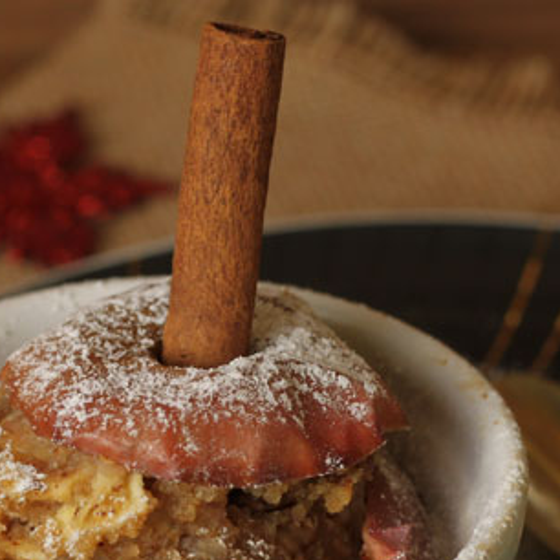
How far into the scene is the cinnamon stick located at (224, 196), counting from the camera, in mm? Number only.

287

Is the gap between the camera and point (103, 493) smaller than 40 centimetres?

Yep

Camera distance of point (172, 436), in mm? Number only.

280

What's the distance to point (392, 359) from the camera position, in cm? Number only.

32.9

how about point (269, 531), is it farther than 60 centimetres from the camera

Nope

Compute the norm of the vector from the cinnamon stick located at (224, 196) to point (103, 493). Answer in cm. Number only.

4.0

